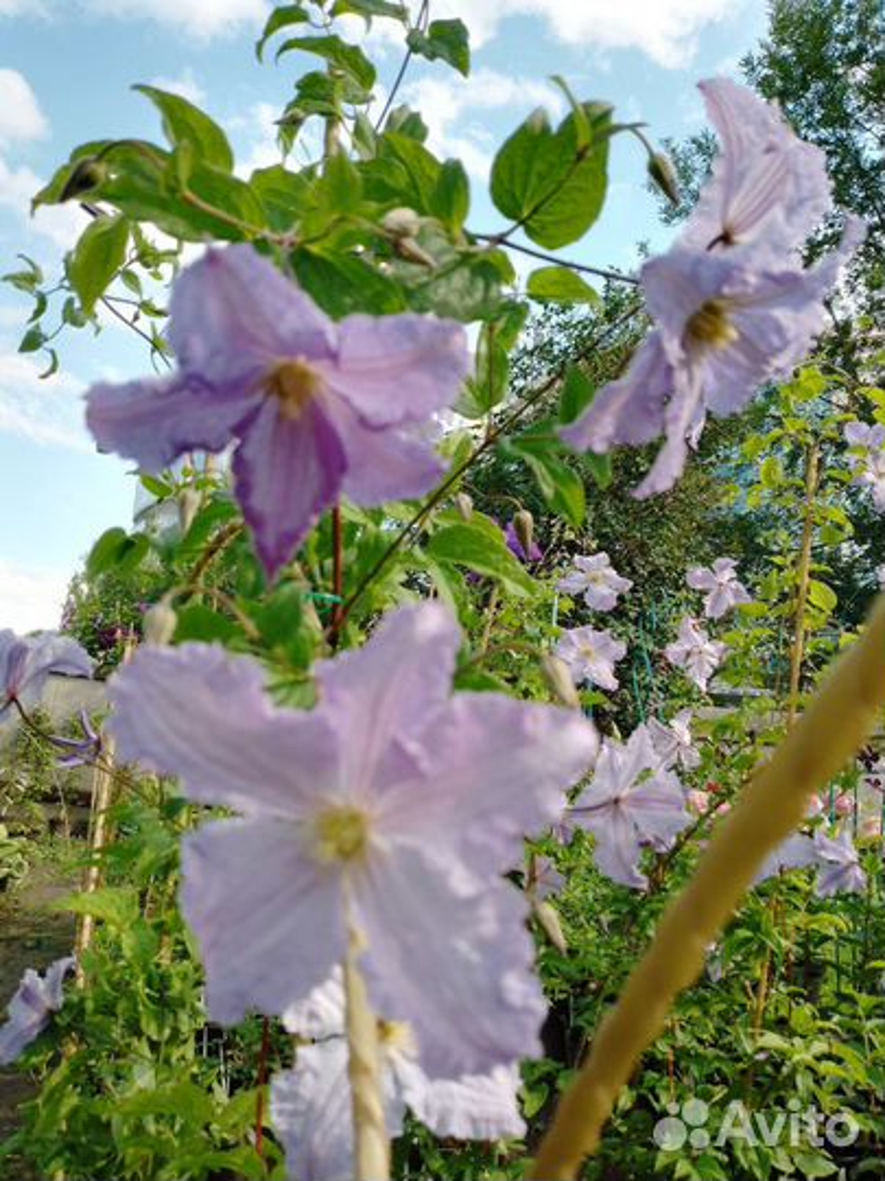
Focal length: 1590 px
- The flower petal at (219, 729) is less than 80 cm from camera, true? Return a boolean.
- true
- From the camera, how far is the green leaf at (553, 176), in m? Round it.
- Depth: 0.50 m.
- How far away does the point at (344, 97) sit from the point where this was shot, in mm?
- The point at (344, 97) sits about 683 mm away.
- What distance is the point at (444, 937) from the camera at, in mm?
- Somewhere near 317 mm.
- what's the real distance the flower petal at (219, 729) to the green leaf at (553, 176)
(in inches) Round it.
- approx 10 in
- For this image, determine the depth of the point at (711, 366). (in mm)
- It's roughly 456 mm from the lens.
